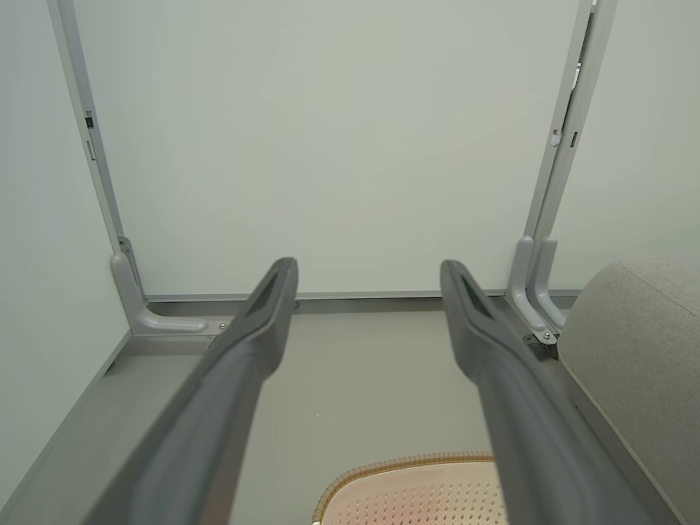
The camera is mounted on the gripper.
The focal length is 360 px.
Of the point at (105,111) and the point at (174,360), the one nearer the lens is the point at (105,111).
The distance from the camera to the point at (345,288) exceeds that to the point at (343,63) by 24 cm.
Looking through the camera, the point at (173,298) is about 88 cm away.
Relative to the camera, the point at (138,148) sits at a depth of 71 cm.
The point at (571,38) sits 69 cm from the camera.
